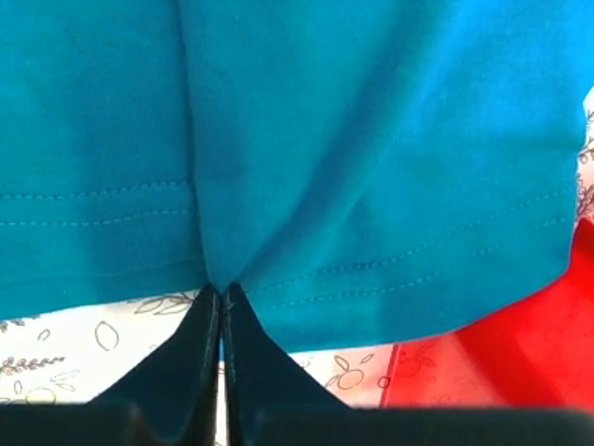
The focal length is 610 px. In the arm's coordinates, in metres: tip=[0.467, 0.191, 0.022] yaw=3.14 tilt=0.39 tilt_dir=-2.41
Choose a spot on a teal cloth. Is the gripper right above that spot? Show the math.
Teal cloth: at (45, 69)
Going straight down, the gripper lands at: (217, 283)
Offset right in the picture: about -0.032 m
Offset up in the picture: about 0.058 m
Picture right, in the arm's axes = (cos(yaw), sin(yaw)) = (cos(3.14), sin(3.14)) = (-1.000, 0.002)
Picture up, in the arm's axes = (-sin(yaw), cos(yaw)) = (-0.002, -1.000)
Move = offset right * picture right + offset up * picture up = -0.032 * (-1.000, 0.002) + 0.058 * (-0.002, -1.000) = (0.032, -0.058) m
New position = tip + move = (0.467, 0.191) + (0.032, -0.058) = (0.499, 0.133) m
Length of the move = sqrt(0.032^2 + (-0.058)^2) = 0.066 m
Lined up (within 0.02 m)? 0.066 >= 0.02, so no
